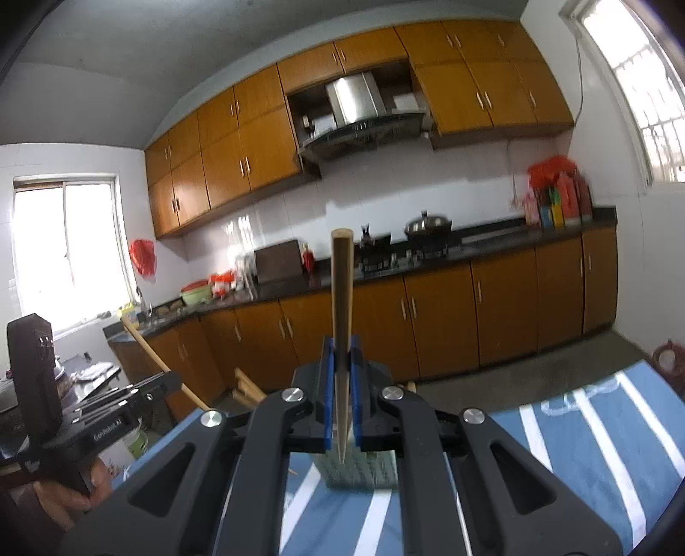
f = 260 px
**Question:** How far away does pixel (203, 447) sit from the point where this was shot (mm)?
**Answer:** Around 55 millimetres.

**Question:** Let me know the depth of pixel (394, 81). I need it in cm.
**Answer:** I'd say 156.9 centimetres.

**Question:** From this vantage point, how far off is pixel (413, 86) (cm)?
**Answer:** Its depth is about 148.9 centimetres.

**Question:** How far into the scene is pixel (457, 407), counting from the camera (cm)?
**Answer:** 119.0 centimetres, roughly.

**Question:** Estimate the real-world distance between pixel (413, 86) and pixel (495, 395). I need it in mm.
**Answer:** Roughly 2098 millimetres.

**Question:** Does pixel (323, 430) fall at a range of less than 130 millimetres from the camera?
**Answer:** yes

